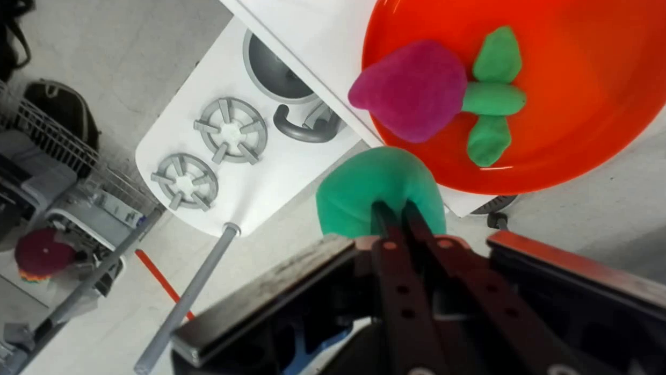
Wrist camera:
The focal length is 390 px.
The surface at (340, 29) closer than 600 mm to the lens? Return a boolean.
True
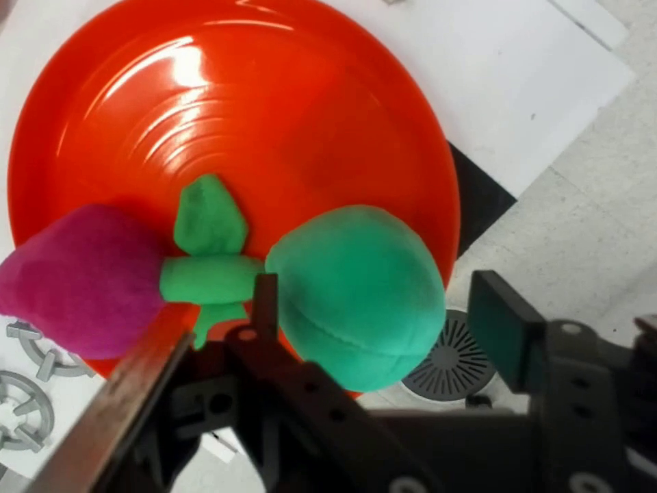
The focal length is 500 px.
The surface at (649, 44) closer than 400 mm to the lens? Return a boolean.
False
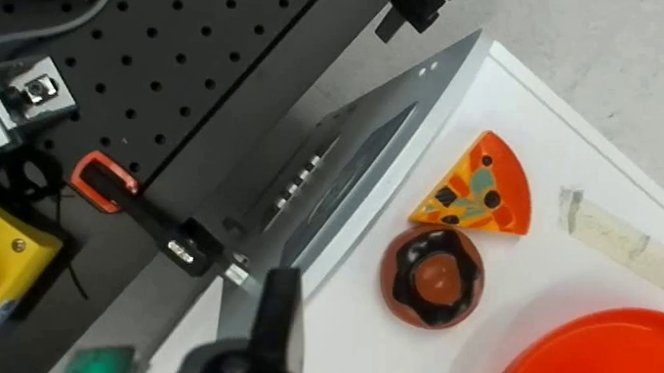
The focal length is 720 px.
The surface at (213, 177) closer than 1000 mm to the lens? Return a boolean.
True
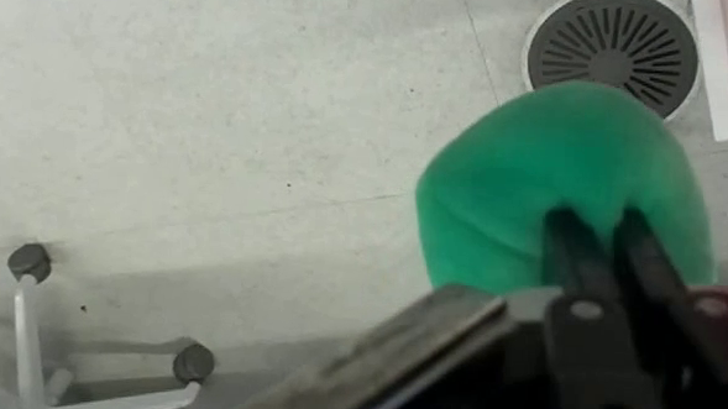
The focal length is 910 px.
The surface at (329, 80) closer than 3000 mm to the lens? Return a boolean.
True
